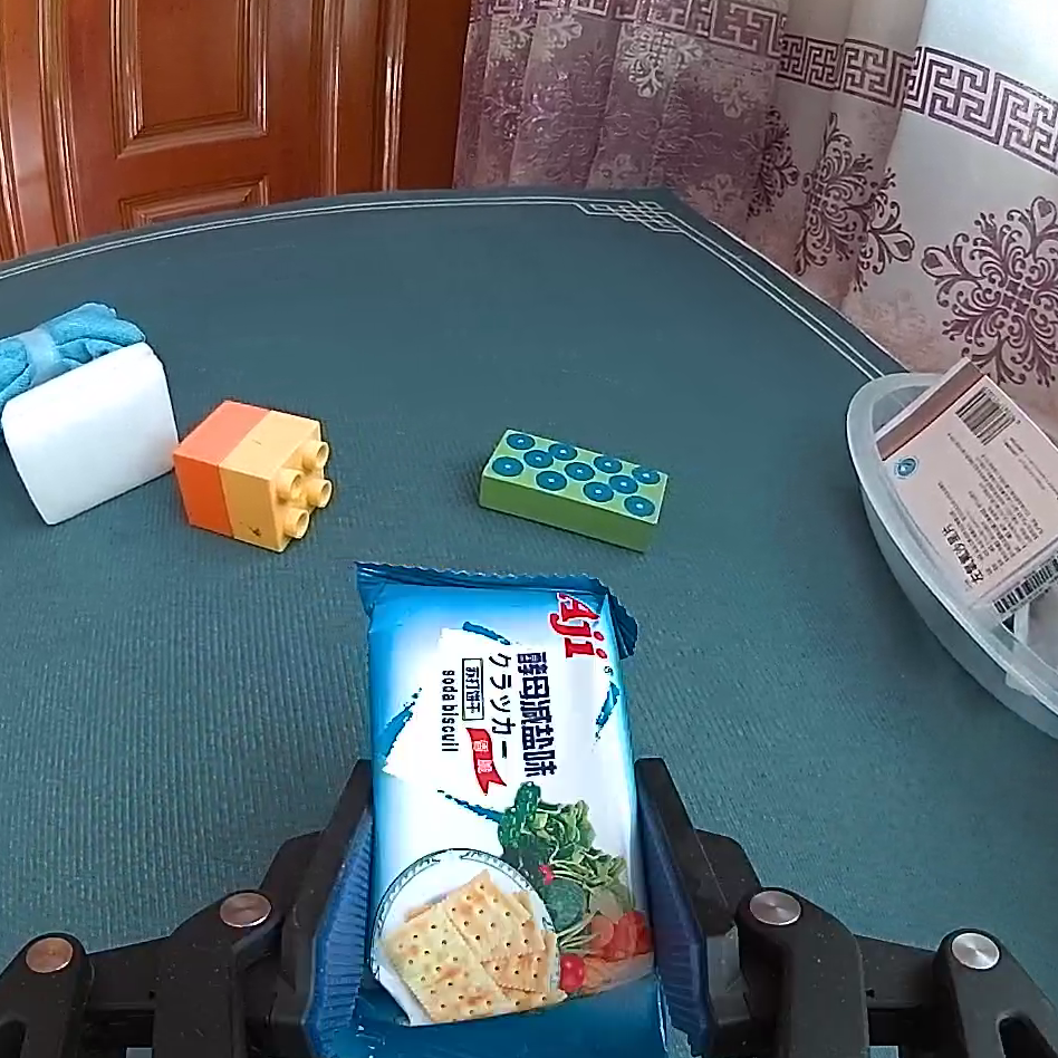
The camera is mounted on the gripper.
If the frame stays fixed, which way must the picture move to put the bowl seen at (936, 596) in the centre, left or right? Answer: left
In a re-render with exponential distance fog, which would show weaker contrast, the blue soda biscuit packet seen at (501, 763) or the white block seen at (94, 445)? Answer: the white block
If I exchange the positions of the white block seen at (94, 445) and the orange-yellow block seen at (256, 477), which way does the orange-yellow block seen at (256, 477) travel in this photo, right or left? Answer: left
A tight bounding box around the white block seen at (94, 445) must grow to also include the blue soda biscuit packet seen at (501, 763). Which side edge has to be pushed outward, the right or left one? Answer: right
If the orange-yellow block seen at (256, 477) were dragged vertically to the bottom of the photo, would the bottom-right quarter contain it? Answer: no
